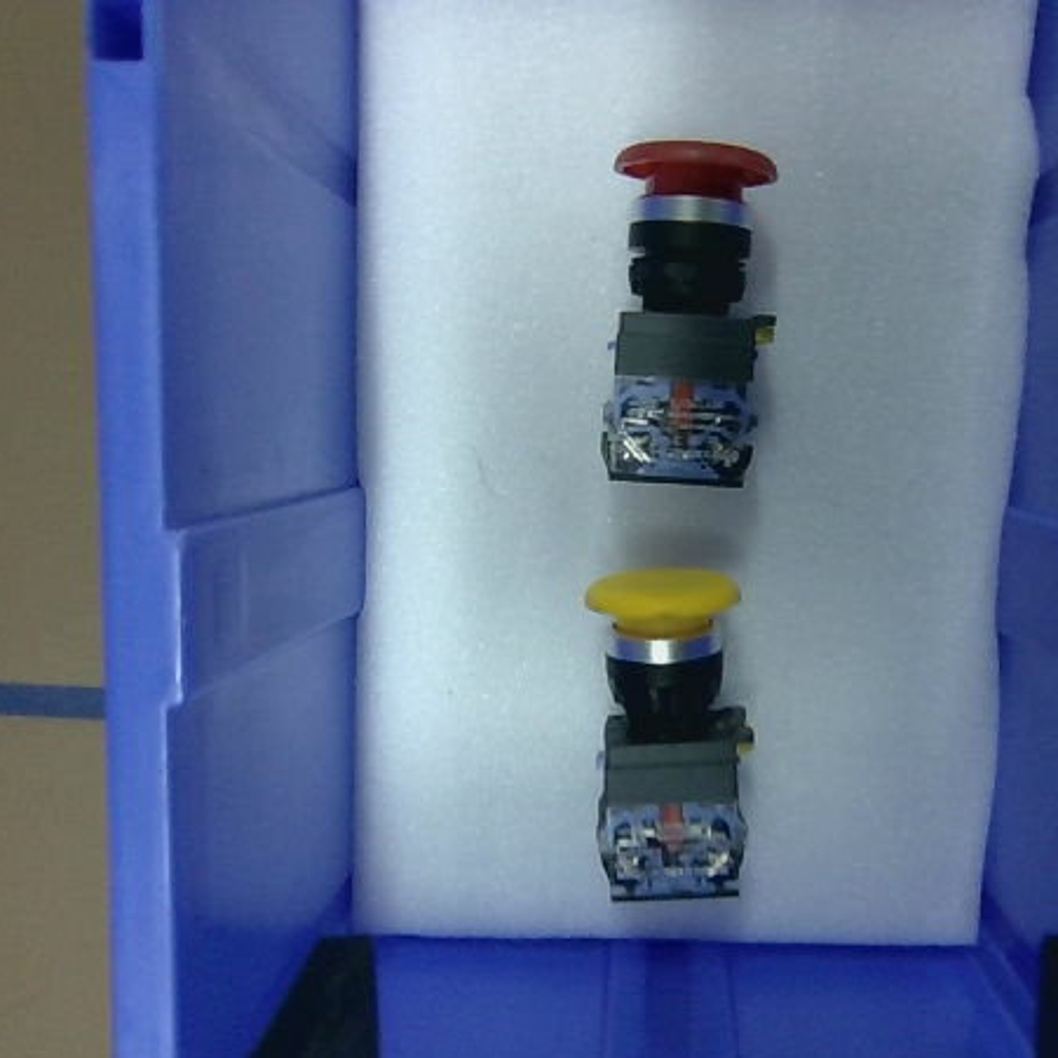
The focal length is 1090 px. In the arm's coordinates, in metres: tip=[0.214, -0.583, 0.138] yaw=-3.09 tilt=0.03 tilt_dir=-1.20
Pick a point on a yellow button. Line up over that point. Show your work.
Yellow button: at (660, 599)
Spot straight below the gripper: (692, 770)
Gap right in the picture: about -0.006 m
Gap up in the picture: about 0.041 m
Picture right, in the arm's axes = (cos(yaw), sin(yaw)) = (cos(-3.09), sin(-3.09)) = (-0.999, -0.052)
Picture up, in the arm's axes = (-sin(yaw), cos(yaw)) = (0.052, -0.999)
Move = gap right * picture right + gap up * picture up = -0.006 * (-0.999, -0.052) + 0.041 * (0.052, -0.999) = (0.008, -0.041) m
Target = tip + move = (0.214, -0.583) + (0.008, -0.041) = (0.222, -0.624) m
Length of the move = sqrt(0.008^2 + (-0.041)^2) = 0.042 m
Already lined up (within 0.02 m)? 0.042 >= 0.02, so no
